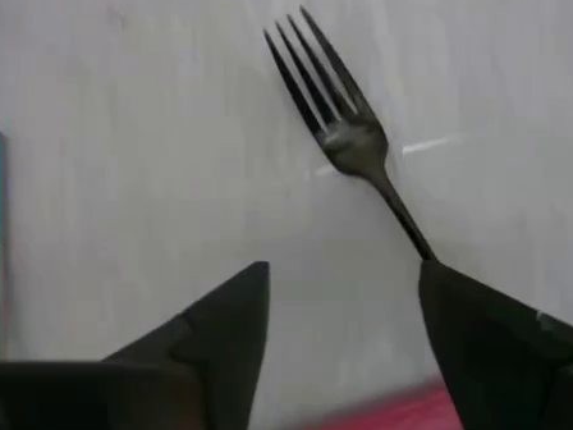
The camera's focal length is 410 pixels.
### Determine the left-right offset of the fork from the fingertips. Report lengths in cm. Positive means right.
+0.6

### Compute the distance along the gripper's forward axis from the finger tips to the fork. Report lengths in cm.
7.0

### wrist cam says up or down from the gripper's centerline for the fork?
up

